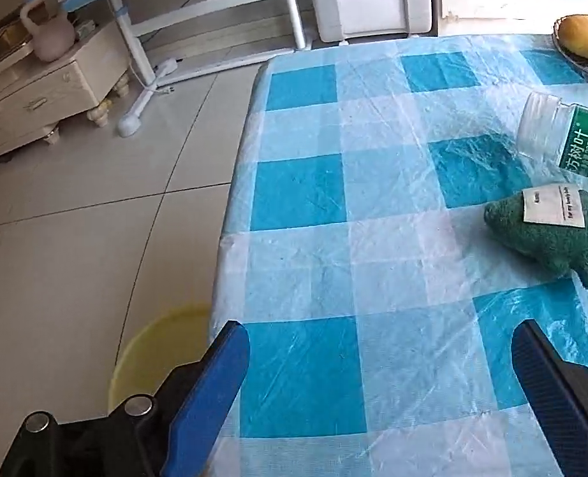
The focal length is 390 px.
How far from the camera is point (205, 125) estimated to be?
1.093 meters

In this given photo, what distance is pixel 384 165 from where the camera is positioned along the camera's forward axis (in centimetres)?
23.2

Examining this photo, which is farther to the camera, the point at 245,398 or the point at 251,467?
the point at 245,398

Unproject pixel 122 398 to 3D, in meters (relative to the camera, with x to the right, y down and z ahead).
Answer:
(-0.199, 0.175, 0.384)

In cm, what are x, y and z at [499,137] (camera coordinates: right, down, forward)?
(13.0, -6.6, 22.3)

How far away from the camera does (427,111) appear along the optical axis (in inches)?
9.95

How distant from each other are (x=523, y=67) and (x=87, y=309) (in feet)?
2.983

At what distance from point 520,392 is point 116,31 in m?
1.544

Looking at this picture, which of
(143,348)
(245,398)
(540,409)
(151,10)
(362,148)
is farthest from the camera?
(151,10)

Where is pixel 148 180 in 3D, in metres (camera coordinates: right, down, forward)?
(-0.397, -0.149, 1.008)

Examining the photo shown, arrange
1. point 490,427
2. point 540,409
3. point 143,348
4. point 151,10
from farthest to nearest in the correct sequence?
point 151,10, point 143,348, point 490,427, point 540,409

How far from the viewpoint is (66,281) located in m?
0.876

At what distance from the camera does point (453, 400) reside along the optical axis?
0.475ft

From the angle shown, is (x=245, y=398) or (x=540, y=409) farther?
(x=245, y=398)

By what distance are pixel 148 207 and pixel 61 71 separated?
649 millimetres

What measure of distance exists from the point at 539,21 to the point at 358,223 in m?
1.245

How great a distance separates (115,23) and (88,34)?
108 mm

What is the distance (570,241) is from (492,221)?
40 mm

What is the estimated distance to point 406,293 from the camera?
180 mm

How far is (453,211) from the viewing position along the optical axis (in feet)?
0.657

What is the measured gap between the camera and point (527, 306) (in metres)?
0.158

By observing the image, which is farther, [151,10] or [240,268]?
[151,10]

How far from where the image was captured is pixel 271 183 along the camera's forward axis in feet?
0.796
